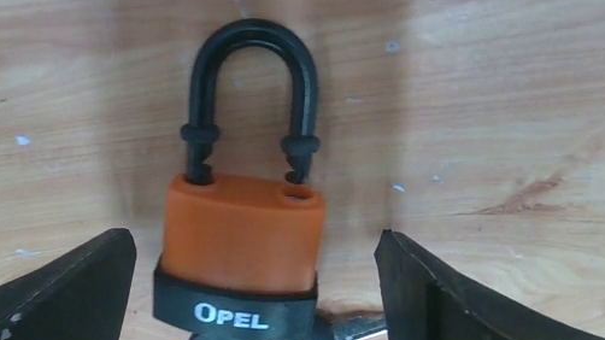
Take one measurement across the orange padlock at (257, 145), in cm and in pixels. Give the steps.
Physical span ≈ 8.3 cm
Edges: (228, 336), (276, 24)
Span in pixels = √((276 − 228)² + (336 − 24)²) = 316 px
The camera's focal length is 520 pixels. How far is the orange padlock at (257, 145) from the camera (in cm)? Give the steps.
Distance from the camera = focal length × physical span ÷ span in pixels = 520 × 8.3 ÷ 316 = 13.7 cm
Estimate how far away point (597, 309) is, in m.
0.16
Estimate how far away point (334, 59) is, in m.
0.13
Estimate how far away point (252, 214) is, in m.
0.13
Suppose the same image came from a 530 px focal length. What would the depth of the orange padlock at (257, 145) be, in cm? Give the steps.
Distance from the camera = focal length × physical span ÷ span in pixels = 530 × 8.3 ÷ 316 = 13.9 cm
